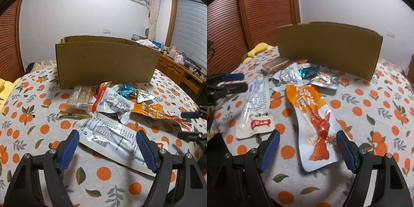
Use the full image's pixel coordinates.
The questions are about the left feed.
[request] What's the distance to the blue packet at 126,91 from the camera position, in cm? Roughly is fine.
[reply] 23
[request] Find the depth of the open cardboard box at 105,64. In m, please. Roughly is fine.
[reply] 0.23
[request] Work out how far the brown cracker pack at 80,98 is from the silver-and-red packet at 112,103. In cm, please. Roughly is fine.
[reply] 6
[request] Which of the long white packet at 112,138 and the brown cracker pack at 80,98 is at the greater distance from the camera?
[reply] brown cracker pack
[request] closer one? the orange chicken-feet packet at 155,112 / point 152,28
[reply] orange chicken-feet packet at 155,112
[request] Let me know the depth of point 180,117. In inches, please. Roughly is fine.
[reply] 8
